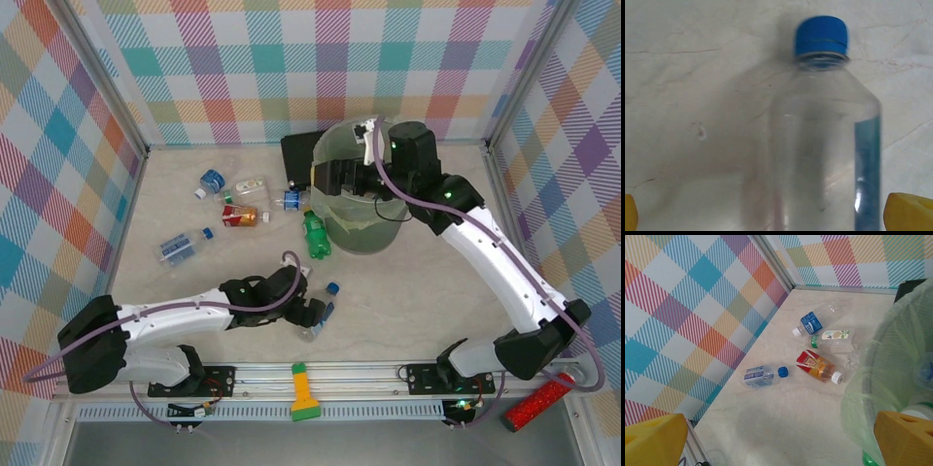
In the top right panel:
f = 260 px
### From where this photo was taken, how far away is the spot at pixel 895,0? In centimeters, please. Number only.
20.0

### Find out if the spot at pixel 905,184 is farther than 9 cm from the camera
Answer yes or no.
Yes

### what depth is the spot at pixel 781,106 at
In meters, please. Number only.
0.167

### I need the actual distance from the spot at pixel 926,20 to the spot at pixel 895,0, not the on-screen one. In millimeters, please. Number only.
30

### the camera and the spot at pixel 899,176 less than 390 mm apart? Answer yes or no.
Yes

